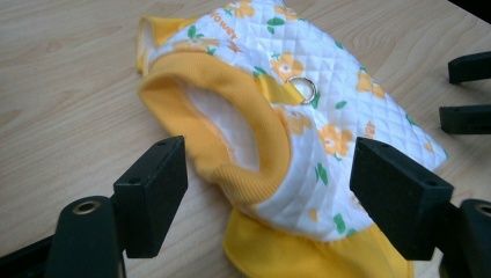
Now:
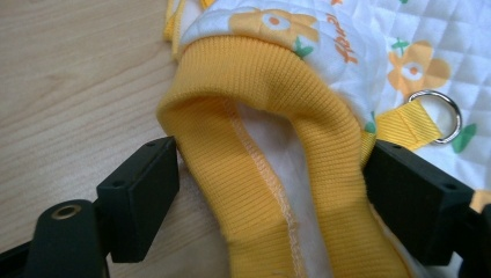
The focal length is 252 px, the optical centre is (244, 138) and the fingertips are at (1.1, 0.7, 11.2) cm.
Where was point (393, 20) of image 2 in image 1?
[269, 43]
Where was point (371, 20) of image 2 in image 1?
[257, 44]
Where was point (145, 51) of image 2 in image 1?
[123, 73]
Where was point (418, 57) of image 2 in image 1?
[286, 61]
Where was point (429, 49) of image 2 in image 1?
[290, 56]
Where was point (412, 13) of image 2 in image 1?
[278, 38]
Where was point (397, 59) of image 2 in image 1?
[276, 63]
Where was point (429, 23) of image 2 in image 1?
[287, 43]
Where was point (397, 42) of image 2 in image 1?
[274, 54]
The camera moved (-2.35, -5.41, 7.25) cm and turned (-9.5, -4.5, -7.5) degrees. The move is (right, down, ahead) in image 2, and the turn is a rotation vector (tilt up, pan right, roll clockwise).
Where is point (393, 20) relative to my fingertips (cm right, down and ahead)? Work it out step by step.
In image 1: (269, 43)
Lens distortion: small
Without the rotation = (269, 43) rotated by (9.5, 4.5, 7.5) degrees = (308, -4)
Parallax in x = 308 - 393 = -85 px
Pixels from centre = 308 - 244 = 64 px
Depth = (focal length * move right - pixels from centre * move ahead) / parallax = (252 * (-2.35) - 64 * 7.25) / (-85) = (-592.2 - 464) / (-85) = -1056.2 / (-85) = 12.4 cm
Right of the camera: about 7.4 cm
Down from the camera: about -6.0 cm
Offset = (right, down, depth) - fingertips = (7.4, -6.0, 12.4) - (1.1, 0.7, 11.2) = (6.3, -6.7, 1.2) cm
Between the fingers? no
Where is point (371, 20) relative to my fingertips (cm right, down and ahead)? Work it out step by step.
In image 1: (257, 44)
Lens distortion: small
Without the rotation = (257, 44) rotated by (9.5, 4.5, 7.5) degrees = (295, -4)
Parallax in x = 295 - 371 = -76 px
Pixels from centre = 295 - 244 = 51 px
Depth = (focal length * move right - pixels from centre * move ahead) / parallax = (252 * (-2.35) - 51 * 7.25) / (-76) = (-592.2 - 369.75) / (-76) = -961.95 / (-76) = 12.7 cm
Right of the camera = (x - centre x) * depth / focal length = (371 - 244) * 12.7 / 252 = 6.4 cm
Down from the camera = (y - centre y) * depth / focal length = (20 - 138) * 12.7 / 252 = -5.9 cm
Offset = (right, down, depth) - fingertips = (6.4, -5.9, 12.7) - (1.1, 0.7, 11.2) = (5.3, -6.6, 1.5) cm
Between the fingers? no
